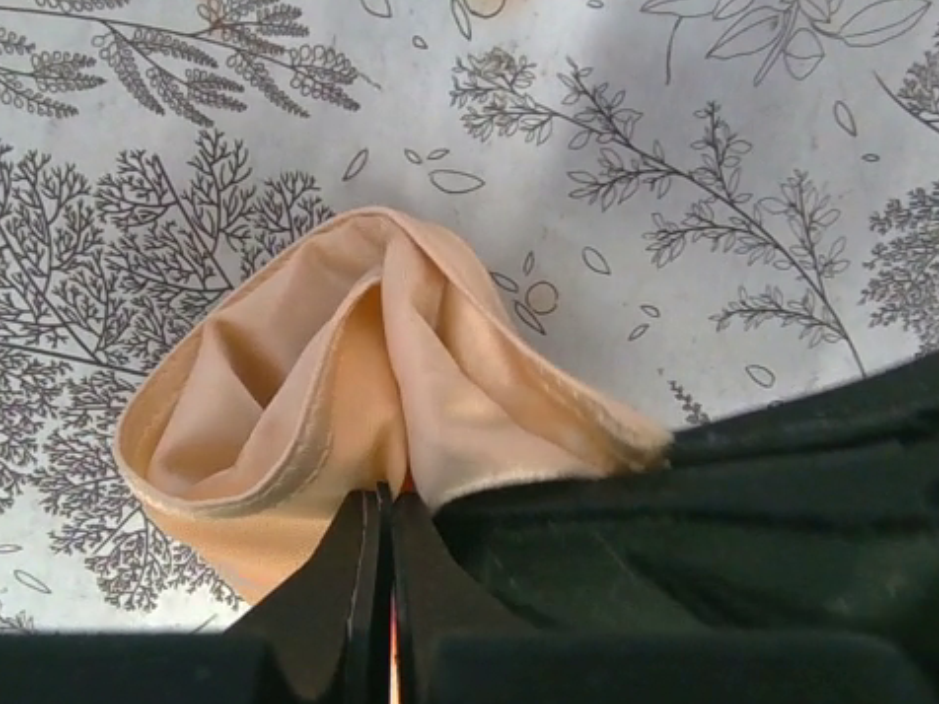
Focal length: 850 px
[request] If I wanted my jaws lined up with the cloth @ (358, 379), how far would I slide sideways in metres? Format: JSON Count right as positive.
[reply] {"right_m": -0.005}
